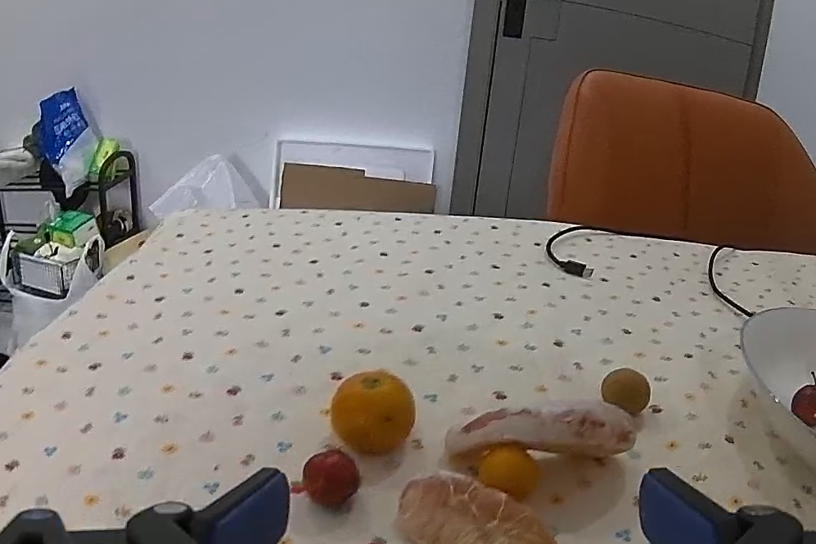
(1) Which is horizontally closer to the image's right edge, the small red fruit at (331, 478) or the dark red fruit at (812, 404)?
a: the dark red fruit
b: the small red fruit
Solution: a: the dark red fruit
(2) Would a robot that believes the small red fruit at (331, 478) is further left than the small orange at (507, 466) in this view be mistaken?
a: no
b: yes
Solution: a: no
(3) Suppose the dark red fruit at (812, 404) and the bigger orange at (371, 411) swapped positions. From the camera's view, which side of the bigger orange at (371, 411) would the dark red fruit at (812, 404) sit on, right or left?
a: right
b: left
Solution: b: left
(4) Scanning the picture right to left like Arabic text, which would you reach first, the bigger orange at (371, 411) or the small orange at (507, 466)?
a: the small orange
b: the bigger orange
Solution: a: the small orange
